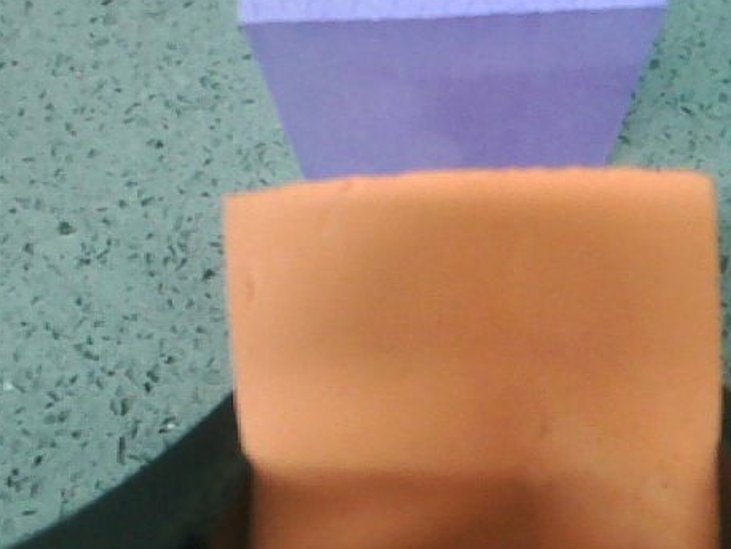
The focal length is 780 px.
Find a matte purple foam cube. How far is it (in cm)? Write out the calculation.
Location: (438, 19)
Edges: (243, 26), (659, 26)
Span in pixels = 659 - 243 = 416 px
Actual span ≈ 5.9 cm
Distance from the camera = focal length * actual span / span in pixels = 780 * 5.9 / 416 = 11.1 cm
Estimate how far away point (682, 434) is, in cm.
8.7
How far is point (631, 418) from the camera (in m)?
0.086
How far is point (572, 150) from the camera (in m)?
0.150
